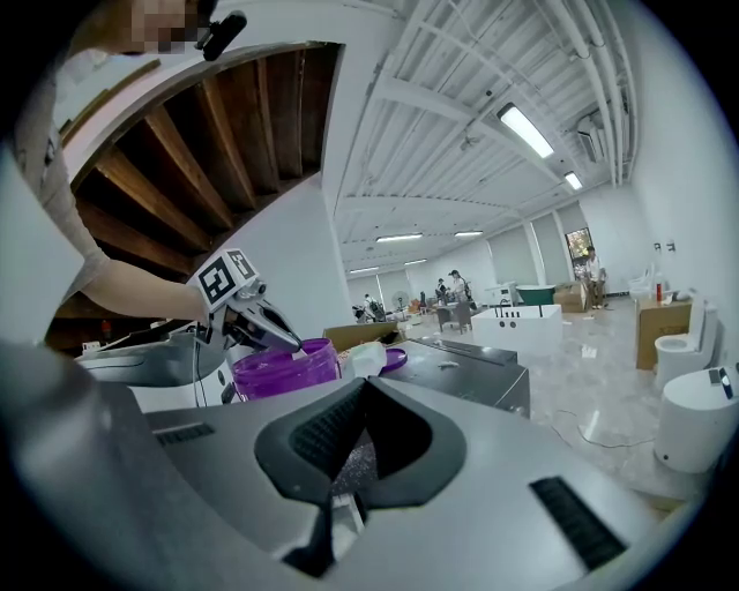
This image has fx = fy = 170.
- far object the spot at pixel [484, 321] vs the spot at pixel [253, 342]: The spot at pixel [484, 321]
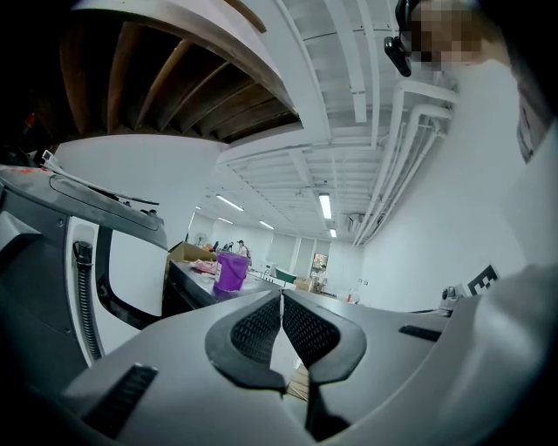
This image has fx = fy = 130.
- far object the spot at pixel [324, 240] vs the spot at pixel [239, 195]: The spot at pixel [324, 240]
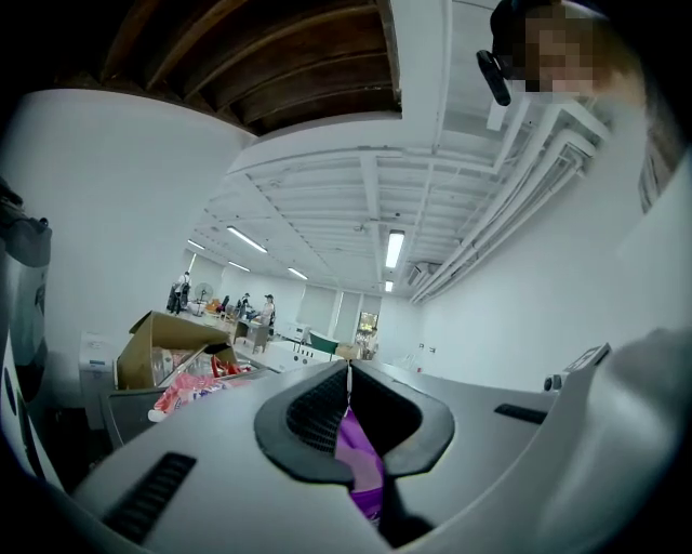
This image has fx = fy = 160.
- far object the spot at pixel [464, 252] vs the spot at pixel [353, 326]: The spot at pixel [353, 326]
